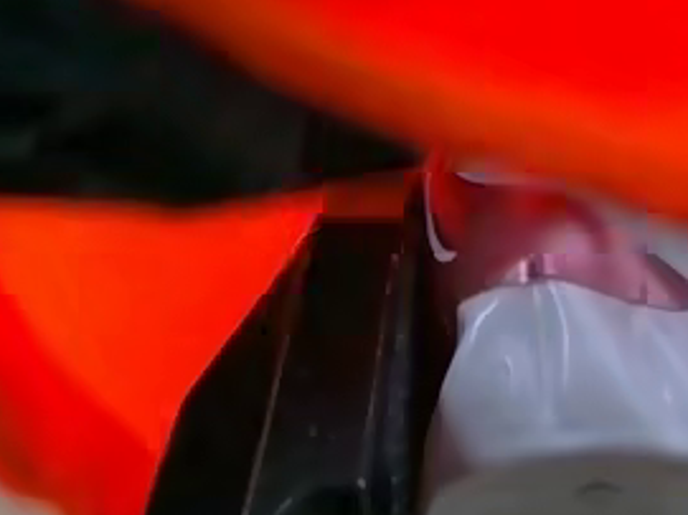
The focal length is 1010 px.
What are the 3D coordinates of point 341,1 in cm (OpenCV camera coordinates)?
(0.0, -1.7, 6.5)

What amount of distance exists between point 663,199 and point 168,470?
36 millimetres

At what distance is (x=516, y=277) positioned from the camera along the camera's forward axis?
66mm

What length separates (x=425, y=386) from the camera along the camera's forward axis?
6.9 centimetres

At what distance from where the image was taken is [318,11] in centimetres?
6.4

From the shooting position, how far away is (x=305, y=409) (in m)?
0.063

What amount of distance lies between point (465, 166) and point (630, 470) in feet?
0.076

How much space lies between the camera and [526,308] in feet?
0.211

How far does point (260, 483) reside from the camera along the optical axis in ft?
0.198

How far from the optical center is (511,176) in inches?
2.75

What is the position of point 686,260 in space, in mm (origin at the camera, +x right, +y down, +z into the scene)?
(23, 0, 66)

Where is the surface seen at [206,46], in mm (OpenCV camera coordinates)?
(-9, -13, 64)

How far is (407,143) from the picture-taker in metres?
0.068

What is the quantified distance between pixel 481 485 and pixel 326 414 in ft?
0.034

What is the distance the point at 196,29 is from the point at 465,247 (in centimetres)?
2.3

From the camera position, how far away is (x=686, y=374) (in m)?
0.061
